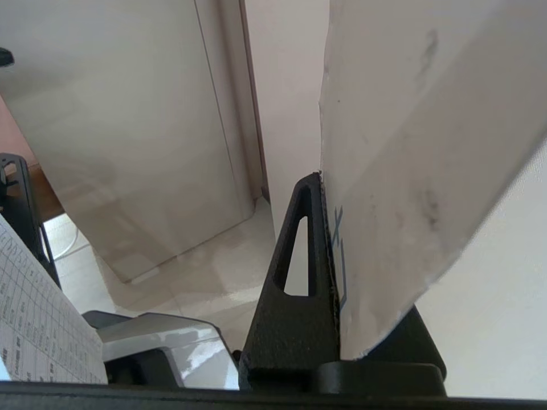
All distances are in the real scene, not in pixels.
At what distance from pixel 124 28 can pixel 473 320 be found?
691mm

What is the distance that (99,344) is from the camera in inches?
18.51

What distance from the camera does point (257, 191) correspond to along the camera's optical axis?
3.852 ft

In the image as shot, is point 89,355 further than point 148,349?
No

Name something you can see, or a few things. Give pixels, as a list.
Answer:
- card [407, 171]

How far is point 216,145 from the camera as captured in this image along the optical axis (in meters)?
0.92

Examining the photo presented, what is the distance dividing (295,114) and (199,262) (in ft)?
2.44

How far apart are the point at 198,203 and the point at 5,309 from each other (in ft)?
2.32

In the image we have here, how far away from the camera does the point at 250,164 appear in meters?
1.07

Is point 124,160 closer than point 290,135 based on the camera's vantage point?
No

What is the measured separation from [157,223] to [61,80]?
433 mm

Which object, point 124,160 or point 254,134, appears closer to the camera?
point 124,160

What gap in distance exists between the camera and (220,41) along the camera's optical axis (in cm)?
76.9

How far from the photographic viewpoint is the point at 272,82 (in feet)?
1.44

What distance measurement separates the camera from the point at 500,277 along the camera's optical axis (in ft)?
1.03

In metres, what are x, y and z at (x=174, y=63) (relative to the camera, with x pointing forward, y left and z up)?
(0.730, 0.197, 0.281)

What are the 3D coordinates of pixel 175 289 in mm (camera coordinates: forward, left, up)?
(1042, 279, -240)

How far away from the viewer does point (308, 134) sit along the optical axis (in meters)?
0.44
